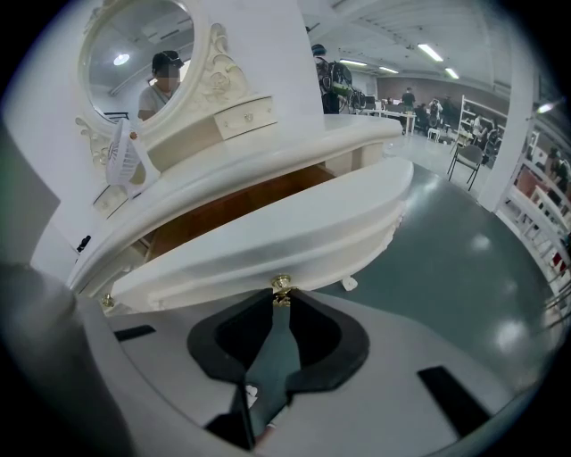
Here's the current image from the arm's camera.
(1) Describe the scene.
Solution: A gripper with black fingers is at a gold knob on the open drawer of a white vanity with an ornate mirror. A person is reflected in the mirror. Behind it is a large, bright room with a grey-green floor, a folding chair, and people and equipment in the background.
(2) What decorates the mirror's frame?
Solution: Carved floral scrollwork
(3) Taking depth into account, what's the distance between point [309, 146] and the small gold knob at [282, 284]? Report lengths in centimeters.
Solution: Close to 13.9 centimetres.
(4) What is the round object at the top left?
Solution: A mirror
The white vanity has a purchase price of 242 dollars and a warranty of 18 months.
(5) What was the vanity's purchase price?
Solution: 242 dollars
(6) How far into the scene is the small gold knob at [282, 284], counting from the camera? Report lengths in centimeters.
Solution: Roughly 11.7 centimetres.
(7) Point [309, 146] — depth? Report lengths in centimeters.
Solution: Close to 12.8 centimetres.
